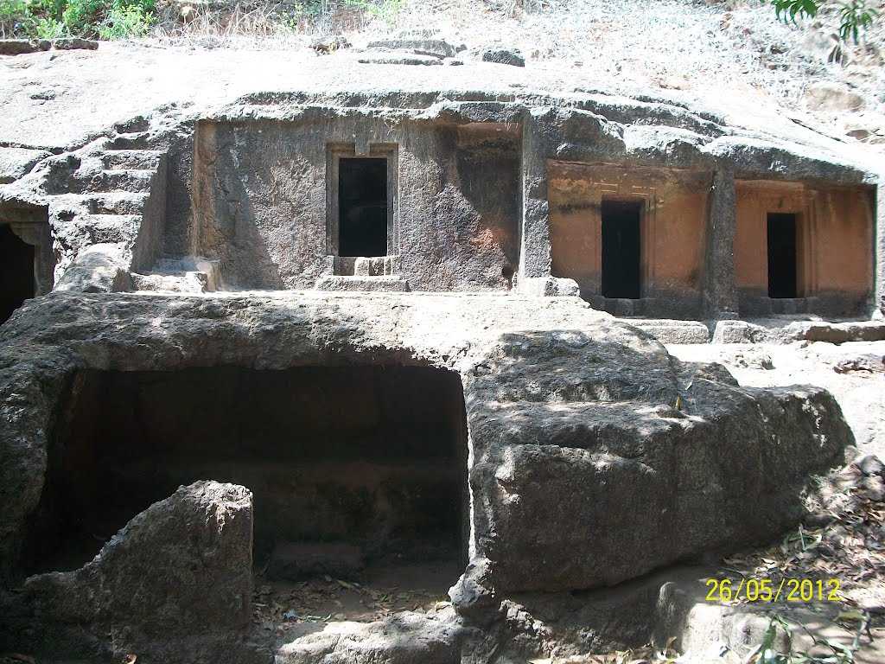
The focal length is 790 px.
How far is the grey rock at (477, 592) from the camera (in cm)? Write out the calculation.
Edges: (477, 558), (477, 626)
Actual span ≈ 31.8 cm
Span in pixels = 626 − 558 = 68 px
Depth = focal length × actual span / span in pixels = 790 × 31.8 / 68 = 369.4 cm
